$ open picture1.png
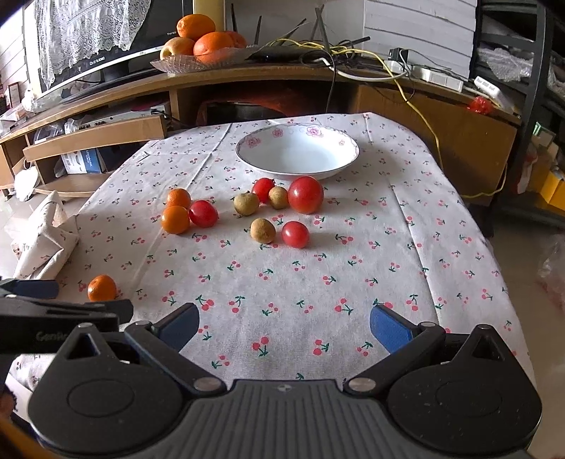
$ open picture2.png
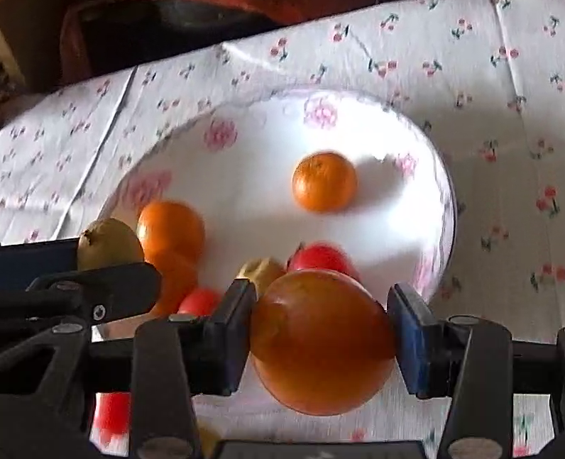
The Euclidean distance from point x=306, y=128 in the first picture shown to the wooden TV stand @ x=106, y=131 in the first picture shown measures 19.5 in.
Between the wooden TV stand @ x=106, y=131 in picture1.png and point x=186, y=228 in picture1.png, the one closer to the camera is point x=186, y=228 in picture1.png.
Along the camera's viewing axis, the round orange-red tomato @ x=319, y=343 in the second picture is 4.8 in out.
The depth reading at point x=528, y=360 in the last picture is 3.4 in.
